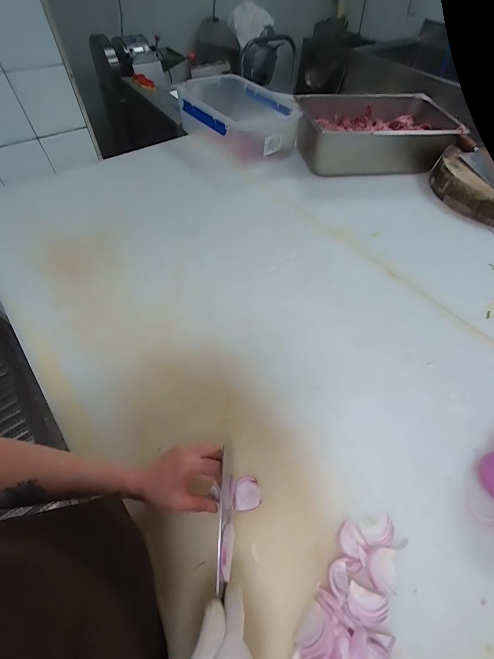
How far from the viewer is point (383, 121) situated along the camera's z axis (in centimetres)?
105.4

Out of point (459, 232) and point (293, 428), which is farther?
point (459, 232)

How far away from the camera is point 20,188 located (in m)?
0.853

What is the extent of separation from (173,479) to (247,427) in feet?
0.548

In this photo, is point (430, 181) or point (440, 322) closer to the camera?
point (440, 322)

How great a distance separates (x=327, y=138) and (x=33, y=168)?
35.70 inches

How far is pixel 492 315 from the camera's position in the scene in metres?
0.661

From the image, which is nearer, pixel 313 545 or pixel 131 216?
pixel 313 545

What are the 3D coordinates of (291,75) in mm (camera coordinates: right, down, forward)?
(326, -1853, 2051)

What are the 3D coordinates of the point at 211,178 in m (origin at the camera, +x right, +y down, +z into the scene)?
(-0.132, -0.564, 1.046)

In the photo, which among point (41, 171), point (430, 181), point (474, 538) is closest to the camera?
point (474, 538)

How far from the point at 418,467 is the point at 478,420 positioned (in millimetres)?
155

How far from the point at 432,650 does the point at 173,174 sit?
1.309 meters

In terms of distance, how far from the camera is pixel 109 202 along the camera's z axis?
1035 millimetres

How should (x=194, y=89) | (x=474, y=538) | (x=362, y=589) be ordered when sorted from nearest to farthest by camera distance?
(x=362, y=589) → (x=474, y=538) → (x=194, y=89)

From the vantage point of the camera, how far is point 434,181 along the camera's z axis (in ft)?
3.182

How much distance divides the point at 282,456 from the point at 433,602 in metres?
0.266

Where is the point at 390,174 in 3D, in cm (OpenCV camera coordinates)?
(51.0, -55.3, 100.1)

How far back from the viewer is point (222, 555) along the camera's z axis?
0.328 meters

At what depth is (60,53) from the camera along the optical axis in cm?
70.5

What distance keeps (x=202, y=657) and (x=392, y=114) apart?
1464 mm

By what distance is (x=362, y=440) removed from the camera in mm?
494

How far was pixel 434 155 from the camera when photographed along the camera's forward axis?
97.4 cm
